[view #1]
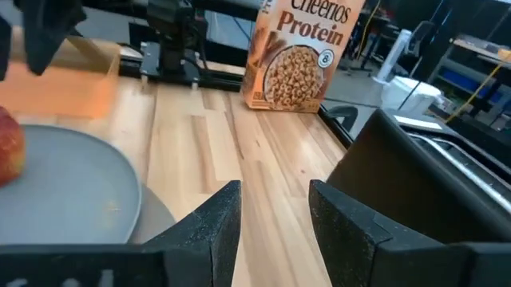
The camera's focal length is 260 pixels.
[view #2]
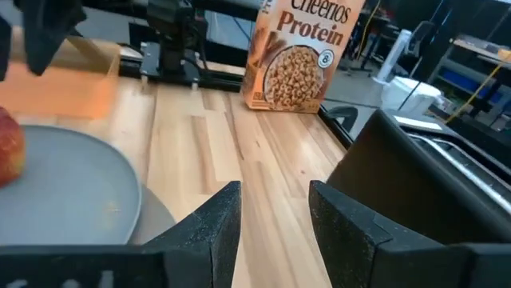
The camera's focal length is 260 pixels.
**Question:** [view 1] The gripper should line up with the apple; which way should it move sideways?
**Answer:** left

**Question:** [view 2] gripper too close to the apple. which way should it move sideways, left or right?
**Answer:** right

